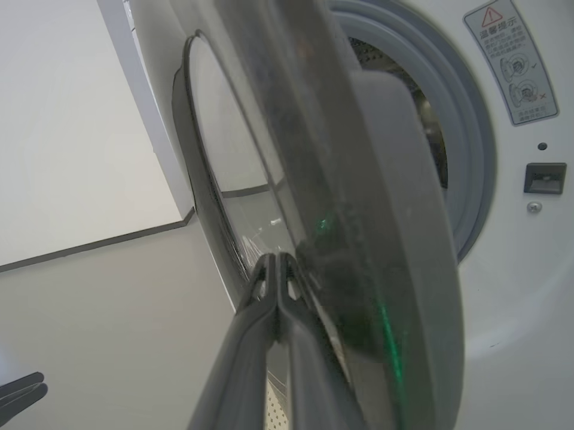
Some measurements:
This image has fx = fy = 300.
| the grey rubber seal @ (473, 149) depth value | 8 in. |
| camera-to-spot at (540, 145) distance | 7 in. |
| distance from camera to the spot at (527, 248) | 8 in. |
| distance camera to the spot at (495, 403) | 10 in. |
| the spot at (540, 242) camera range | 8 in. |
